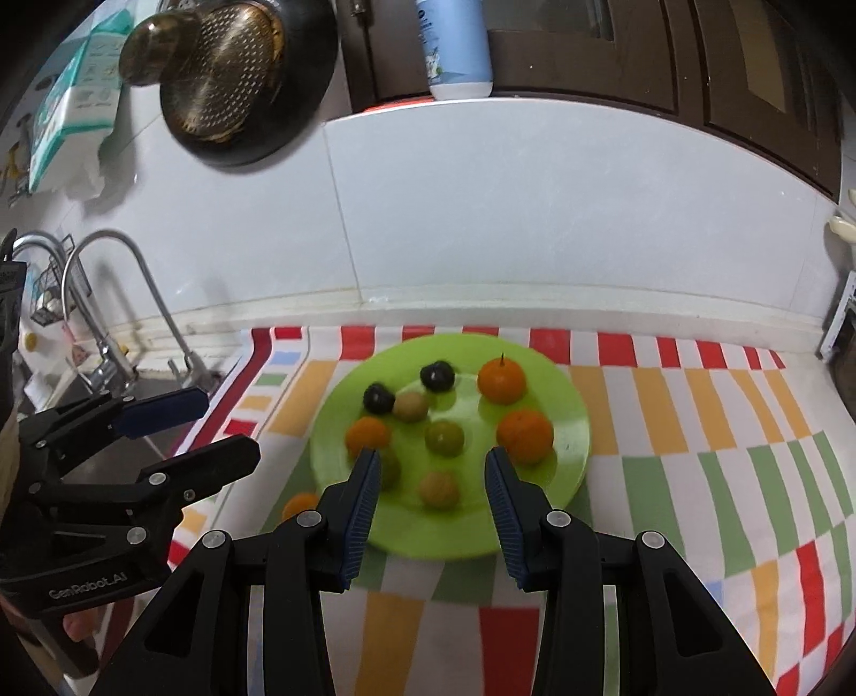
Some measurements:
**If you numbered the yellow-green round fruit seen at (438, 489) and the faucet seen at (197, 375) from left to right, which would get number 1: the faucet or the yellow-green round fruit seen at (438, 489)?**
the faucet

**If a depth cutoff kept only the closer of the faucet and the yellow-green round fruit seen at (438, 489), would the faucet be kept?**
no

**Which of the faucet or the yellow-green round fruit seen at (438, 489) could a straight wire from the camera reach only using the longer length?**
the faucet

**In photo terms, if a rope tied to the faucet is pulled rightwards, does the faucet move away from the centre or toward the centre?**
toward the centre

